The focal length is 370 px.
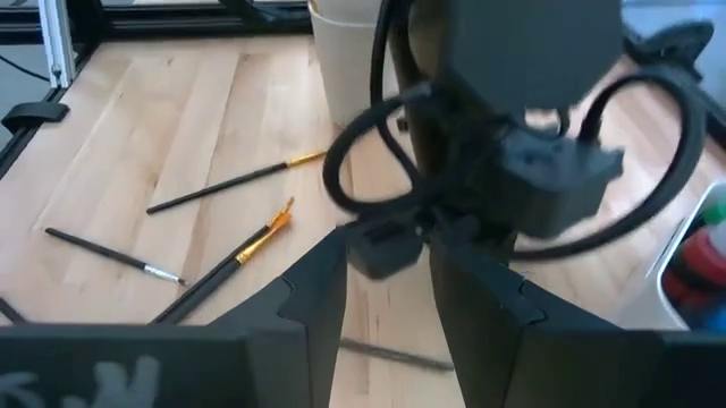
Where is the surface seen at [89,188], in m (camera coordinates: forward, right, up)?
(0.340, -0.252, 0.016)

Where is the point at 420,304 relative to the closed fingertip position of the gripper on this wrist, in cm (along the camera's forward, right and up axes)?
(16.3, 3.4, -5.4)

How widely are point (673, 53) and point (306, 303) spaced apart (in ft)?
1.97

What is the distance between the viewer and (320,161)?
1.197 feet

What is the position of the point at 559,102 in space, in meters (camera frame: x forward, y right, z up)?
(0.135, 0.074, 0.038)

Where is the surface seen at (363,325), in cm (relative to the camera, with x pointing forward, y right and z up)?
(26.1, 0.3, -8.5)

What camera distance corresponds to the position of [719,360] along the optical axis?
33mm

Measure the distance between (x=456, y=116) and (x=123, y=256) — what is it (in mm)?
282

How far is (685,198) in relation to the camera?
1.107ft

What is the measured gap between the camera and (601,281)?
284 mm

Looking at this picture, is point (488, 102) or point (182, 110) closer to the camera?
point (488, 102)

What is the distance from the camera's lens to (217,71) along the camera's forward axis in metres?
0.46

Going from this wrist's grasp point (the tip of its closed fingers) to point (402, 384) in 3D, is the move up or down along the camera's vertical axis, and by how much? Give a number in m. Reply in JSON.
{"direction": "down", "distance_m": 0.097}

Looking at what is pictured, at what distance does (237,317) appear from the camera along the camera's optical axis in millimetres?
59

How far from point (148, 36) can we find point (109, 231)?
0.34m

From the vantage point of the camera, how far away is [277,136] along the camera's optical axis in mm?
387

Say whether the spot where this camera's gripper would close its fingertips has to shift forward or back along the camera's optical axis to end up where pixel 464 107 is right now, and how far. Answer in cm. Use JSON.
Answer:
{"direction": "forward", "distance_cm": 2.7}

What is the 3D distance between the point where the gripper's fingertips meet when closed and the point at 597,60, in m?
0.11

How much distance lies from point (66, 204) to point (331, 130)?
0.839 feet

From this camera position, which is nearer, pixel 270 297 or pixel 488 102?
pixel 270 297

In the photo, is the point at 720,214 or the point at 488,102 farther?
the point at 720,214

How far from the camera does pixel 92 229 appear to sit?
311 mm

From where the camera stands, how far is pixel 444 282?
0.09m

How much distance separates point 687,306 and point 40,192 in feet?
1.68

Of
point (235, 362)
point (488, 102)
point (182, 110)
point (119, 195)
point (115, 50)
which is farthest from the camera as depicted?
point (115, 50)

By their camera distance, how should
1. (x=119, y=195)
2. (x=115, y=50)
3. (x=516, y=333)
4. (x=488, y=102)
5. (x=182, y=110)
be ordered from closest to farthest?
(x=516, y=333)
(x=488, y=102)
(x=119, y=195)
(x=182, y=110)
(x=115, y=50)

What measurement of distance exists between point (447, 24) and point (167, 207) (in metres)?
0.29
